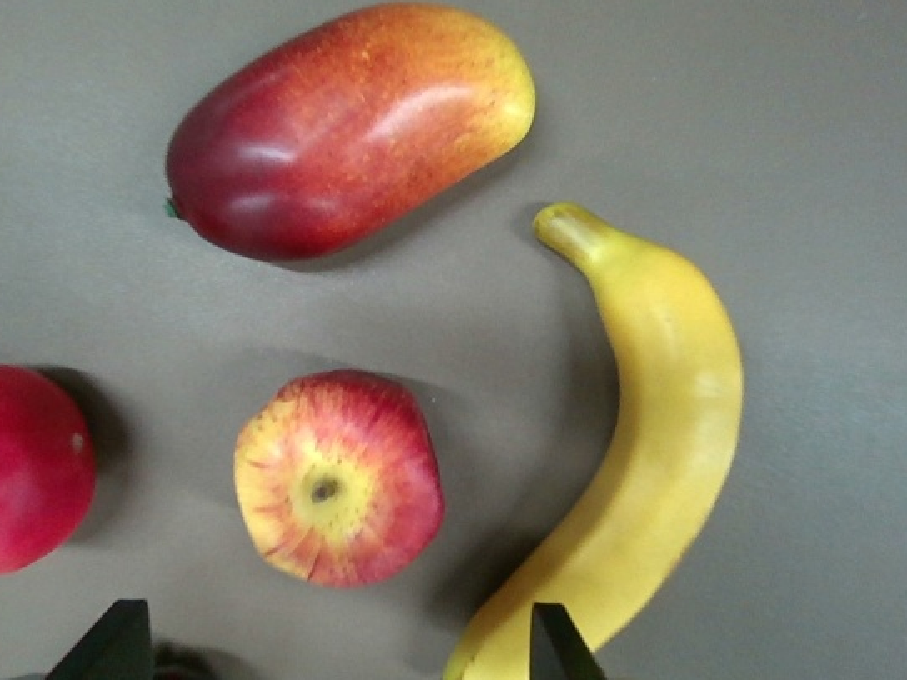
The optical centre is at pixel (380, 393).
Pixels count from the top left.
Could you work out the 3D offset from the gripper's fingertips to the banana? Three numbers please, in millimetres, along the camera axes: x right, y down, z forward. (99, -36, 53)
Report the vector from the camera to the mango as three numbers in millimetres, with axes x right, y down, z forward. (-9, -77, 188)
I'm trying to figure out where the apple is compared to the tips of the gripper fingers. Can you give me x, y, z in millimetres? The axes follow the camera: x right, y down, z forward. (-3, -37, 33)
